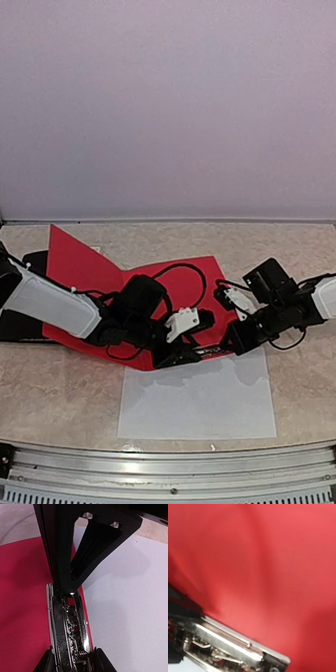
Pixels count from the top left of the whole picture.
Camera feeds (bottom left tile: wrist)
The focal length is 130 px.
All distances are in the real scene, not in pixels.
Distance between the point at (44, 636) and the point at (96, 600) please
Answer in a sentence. The vector from the point at (44, 636) to the point at (96, 600) has a length of 0.056 metres.
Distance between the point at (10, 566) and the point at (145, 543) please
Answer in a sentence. The vector from the point at (10, 566) to the point at (145, 543) has a length of 0.173 metres.
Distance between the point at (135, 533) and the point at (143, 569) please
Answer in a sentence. The vector from the point at (135, 533) to the point at (143, 569) has a length of 0.063 metres.
